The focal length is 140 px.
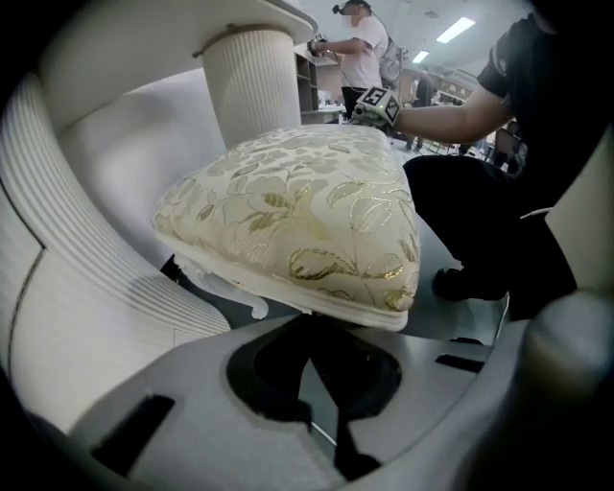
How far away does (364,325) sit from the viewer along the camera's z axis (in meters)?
0.09

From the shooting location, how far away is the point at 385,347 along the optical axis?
0.07m
